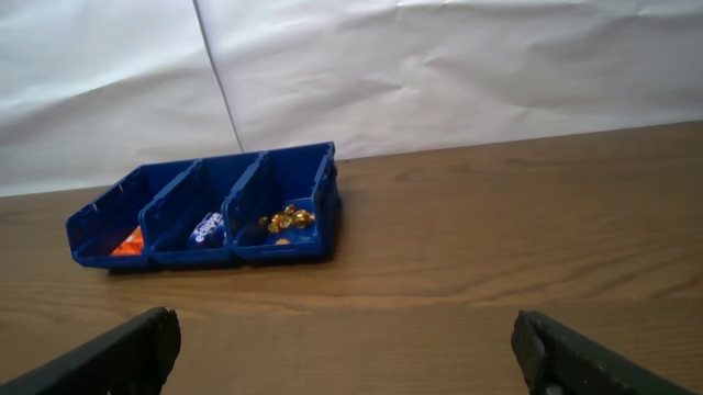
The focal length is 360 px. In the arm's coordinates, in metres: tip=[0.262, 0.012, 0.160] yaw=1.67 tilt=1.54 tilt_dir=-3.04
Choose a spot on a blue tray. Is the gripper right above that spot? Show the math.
Blue tray: pixel (243, 185)
Where the gripper would land: below the image
Gap right in the image ≈ -0.144 m
Gap up in the image ≈ 0.289 m
Image right, in the arm's axes = (cos(yaw), sin(yaw)) = (cos(1.67), sin(1.67)) = (-0.099, 0.995)
Image up, in the arm's axes = (-sin(yaw), cos(yaw)) = (-0.995, -0.099)
Move = gap right * image right + gap up * image up = -0.144 * (-0.099, 0.995) + 0.289 * (-0.995, -0.099) = (-0.273, -0.172) m
New position = tip + move = (0.262, 0.012) + (-0.273, -0.172) = (-0.011, -0.160) m
Length of the move = sqrt((-0.273)^2 + (-0.172)^2) = 0.323 m
Lined up (within 0.02 m)? 0.323 >= 0.02, so no
